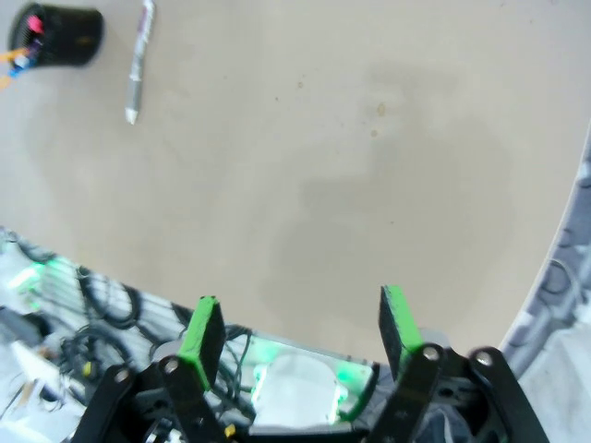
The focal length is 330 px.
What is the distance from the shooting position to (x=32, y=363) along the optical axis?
814 mm

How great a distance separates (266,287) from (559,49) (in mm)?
417

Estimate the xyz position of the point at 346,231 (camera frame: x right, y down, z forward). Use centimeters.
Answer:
(5.1, 0.2, 33.9)

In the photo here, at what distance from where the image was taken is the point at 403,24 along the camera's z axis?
9.96 inches

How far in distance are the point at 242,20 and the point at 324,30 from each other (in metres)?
0.082

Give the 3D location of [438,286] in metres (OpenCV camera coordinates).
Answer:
(0.155, 0.063, 0.340)

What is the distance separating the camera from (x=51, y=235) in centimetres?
44.8

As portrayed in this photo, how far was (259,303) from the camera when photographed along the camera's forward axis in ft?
1.301

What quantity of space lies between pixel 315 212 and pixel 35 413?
110.6 centimetres

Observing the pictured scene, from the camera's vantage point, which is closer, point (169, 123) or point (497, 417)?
point (497, 417)

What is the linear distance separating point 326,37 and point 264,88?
7.7 centimetres

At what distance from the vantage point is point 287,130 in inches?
12.35

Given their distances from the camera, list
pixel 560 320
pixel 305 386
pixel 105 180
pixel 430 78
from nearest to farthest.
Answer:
pixel 430 78, pixel 105 180, pixel 305 386, pixel 560 320

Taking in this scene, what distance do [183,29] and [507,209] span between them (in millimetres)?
382

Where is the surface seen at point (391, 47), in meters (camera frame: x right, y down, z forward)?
(0.086, -0.165, 0.264)

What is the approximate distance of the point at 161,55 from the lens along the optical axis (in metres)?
0.308

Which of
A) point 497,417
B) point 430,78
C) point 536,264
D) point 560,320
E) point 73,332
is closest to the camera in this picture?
point 497,417

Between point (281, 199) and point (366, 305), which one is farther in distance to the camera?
point (366, 305)

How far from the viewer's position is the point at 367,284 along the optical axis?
1.170 ft

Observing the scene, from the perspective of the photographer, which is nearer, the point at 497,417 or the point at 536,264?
the point at 497,417

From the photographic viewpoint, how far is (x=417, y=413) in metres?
0.075

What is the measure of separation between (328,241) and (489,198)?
17.3cm

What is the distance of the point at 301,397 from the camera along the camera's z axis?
517mm
